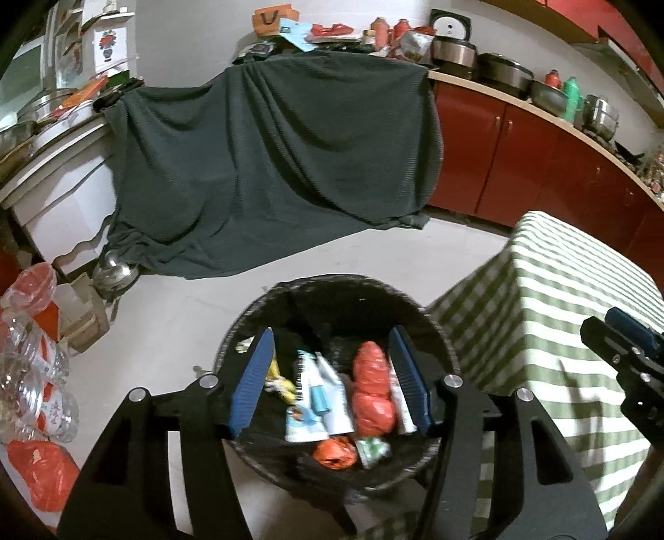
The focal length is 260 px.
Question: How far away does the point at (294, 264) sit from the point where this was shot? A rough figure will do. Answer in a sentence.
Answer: The point at (294, 264) appears at a camera distance of 105 centimeters.

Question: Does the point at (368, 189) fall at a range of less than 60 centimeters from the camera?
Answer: No.

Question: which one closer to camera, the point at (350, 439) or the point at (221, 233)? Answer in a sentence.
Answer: In the depth comparison of the point at (350, 439) and the point at (221, 233), the closer one is the point at (350, 439).

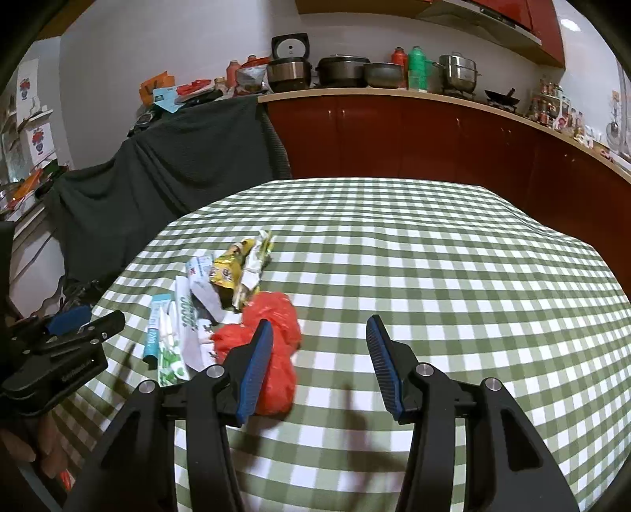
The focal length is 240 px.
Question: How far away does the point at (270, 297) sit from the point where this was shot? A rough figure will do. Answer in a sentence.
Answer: The point at (270, 297) appears at a camera distance of 18 centimeters.

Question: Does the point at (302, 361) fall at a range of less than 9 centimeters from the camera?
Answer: No.

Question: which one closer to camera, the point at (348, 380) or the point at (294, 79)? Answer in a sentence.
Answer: In the depth comparison of the point at (348, 380) and the point at (294, 79), the closer one is the point at (348, 380).

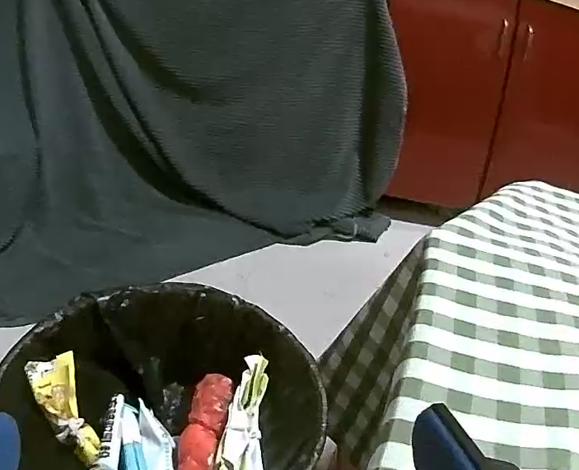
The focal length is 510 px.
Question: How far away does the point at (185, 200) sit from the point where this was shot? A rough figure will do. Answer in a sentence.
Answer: The point at (185, 200) appears at a camera distance of 145 centimeters.

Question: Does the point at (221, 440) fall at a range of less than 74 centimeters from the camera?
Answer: Yes.

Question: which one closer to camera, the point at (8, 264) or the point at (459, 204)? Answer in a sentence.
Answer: In the depth comparison of the point at (8, 264) and the point at (459, 204), the closer one is the point at (8, 264).

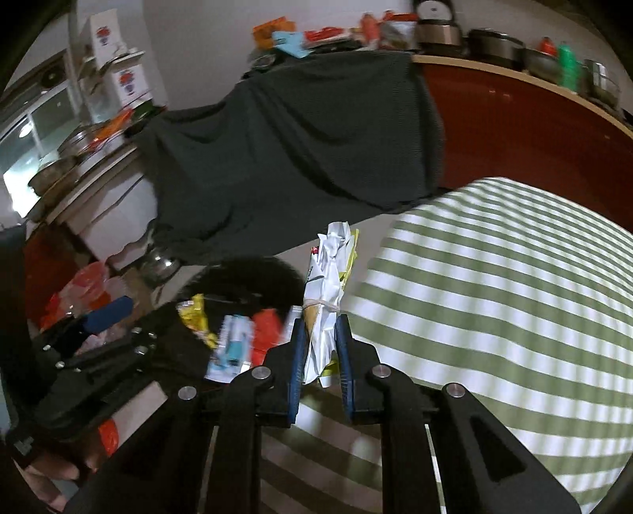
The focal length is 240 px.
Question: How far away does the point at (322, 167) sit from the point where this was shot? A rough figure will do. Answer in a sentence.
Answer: The point at (322, 167) appears at a camera distance of 124 centimeters.

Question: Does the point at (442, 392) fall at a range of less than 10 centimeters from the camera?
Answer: Yes.

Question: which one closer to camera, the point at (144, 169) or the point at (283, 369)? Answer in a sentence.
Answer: In the depth comparison of the point at (144, 169) and the point at (283, 369), the closer one is the point at (283, 369).

